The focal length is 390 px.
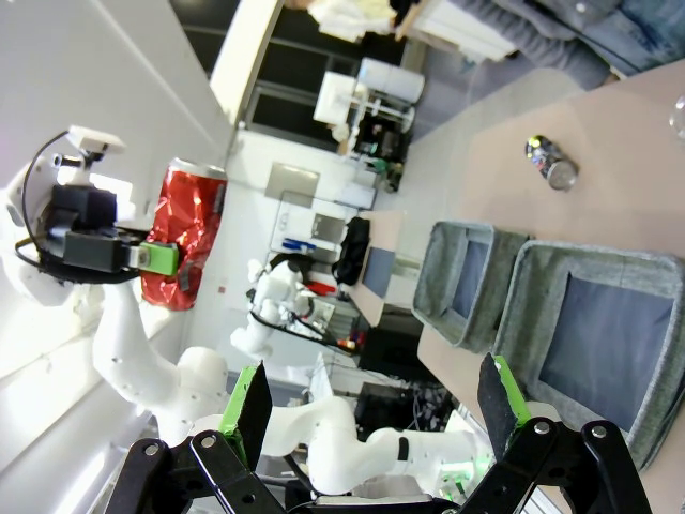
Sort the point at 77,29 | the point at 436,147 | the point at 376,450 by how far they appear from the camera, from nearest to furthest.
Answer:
the point at 376,450, the point at 77,29, the point at 436,147

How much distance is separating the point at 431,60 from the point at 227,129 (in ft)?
9.465

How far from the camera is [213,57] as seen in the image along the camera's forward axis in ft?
13.599

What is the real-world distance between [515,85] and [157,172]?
10.337 ft

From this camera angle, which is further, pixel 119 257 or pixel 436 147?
pixel 436 147

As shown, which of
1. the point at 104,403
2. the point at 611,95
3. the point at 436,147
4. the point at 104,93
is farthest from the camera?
the point at 436,147

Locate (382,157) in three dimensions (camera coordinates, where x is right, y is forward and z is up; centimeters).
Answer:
(53.7, 497.4, 141.7)

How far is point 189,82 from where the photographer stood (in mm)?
3550

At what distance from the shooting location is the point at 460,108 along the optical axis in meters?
3.297

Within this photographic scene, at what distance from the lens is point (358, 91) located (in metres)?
4.653

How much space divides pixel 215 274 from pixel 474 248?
509.2 cm

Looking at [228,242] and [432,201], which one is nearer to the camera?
[432,201]

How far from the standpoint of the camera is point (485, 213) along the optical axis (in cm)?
81.5

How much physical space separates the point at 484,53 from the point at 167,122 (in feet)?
9.376

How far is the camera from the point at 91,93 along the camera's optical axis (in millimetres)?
2051

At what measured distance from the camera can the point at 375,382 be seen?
9.563 ft

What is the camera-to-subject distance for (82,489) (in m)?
2.359

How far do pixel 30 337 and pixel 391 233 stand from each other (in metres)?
2.212

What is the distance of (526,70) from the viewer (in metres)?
2.215

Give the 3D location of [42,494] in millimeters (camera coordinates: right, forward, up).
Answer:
(-2076, 1800, -1576)

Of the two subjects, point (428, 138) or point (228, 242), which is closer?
point (428, 138)

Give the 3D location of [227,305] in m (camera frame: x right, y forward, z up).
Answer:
(-1.643, 5.525, -0.556)

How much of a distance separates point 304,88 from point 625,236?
17.023ft
